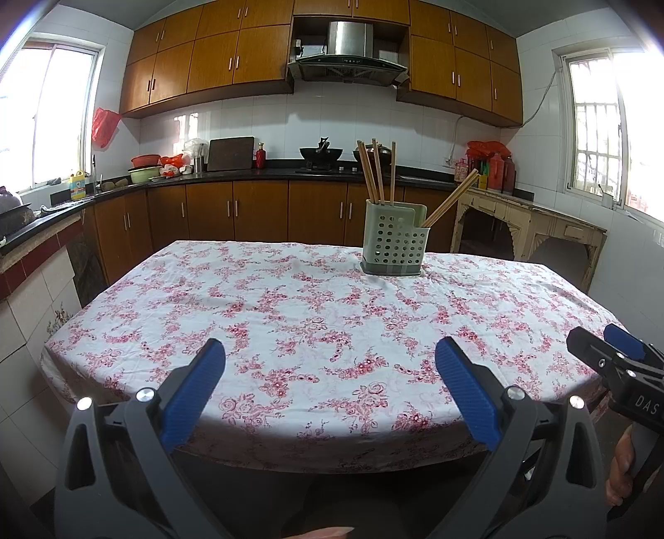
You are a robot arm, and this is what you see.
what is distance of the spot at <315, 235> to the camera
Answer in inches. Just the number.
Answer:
67.1
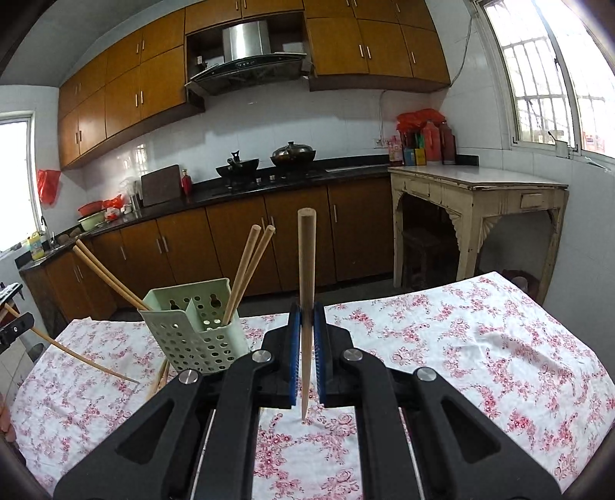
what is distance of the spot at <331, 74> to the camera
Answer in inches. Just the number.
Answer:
50.6
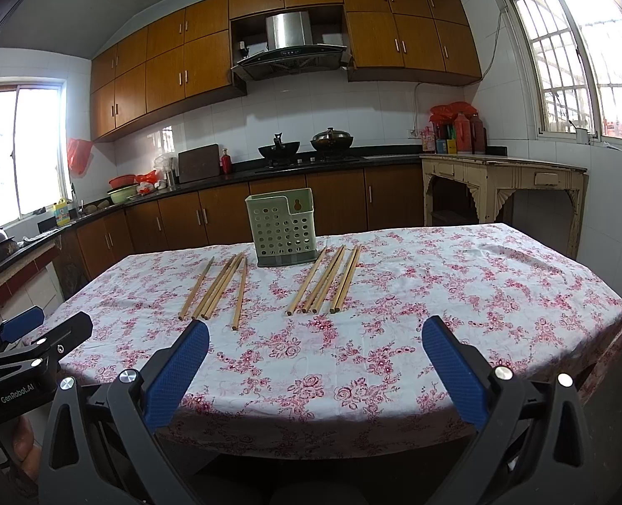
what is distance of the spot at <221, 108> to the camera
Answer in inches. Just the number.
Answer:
76.5
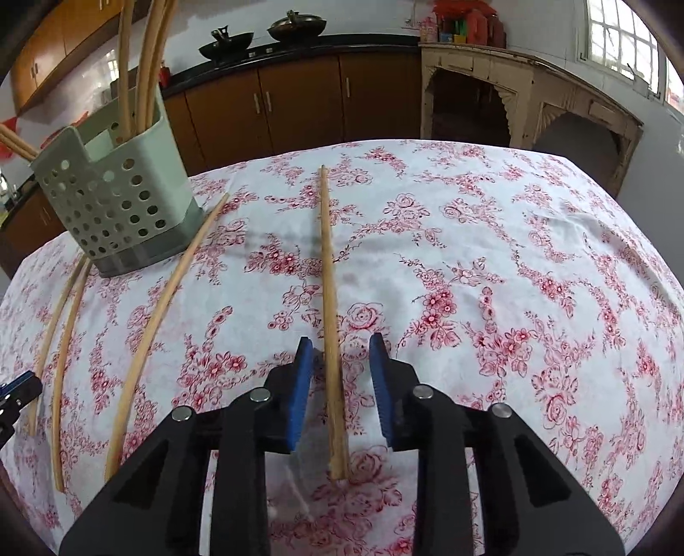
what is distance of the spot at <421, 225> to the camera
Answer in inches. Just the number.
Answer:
7.6
